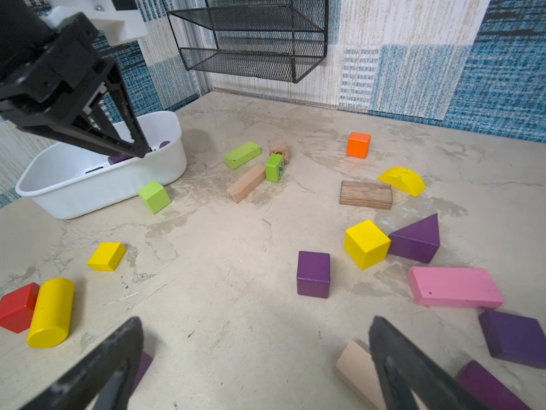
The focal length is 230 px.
The yellow cube at pixel 367,245 is the destination. Which way should the purple bar at pixel 486,386 be pushed: left or right? -> left
Relative to the photo, should the wedge at pixel 416,240 be pushed down or up so it arrives at the purple bar at pixel 486,386? -> down
In the image, going from the yellow cube at pixel 367,245 to the flat block at pixel 515,337, is the direction up or down? -> down
Toward which side of the image, left or right, must the flat block at pixel 515,337 move to be horizontally centred? -> left
